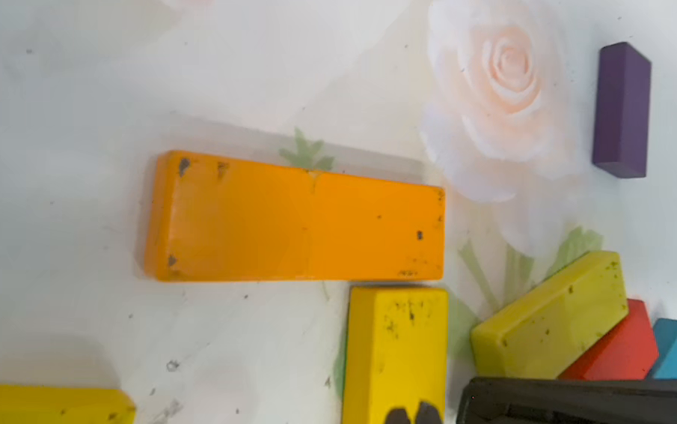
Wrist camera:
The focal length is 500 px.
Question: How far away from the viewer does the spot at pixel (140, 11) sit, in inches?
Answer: 5.2

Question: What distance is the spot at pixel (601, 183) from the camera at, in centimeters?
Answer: 24.3

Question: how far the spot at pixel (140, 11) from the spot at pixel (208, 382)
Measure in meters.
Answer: 0.090

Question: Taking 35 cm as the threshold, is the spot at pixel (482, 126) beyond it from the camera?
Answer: Nope.

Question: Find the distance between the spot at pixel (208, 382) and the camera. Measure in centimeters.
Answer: 14.1

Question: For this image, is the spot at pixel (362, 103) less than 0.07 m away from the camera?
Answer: Nope.

